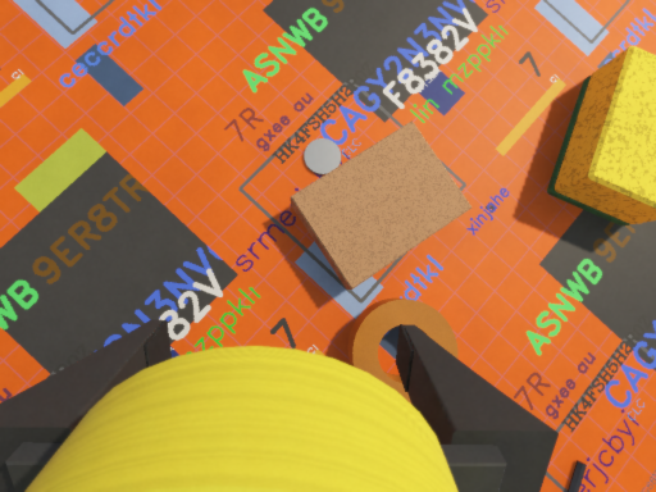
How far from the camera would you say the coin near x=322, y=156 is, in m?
0.222
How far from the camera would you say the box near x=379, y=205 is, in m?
0.199
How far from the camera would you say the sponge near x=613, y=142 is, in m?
0.200
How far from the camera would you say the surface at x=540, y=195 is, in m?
0.233
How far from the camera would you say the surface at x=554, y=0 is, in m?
0.250
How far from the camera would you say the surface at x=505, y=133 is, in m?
0.236
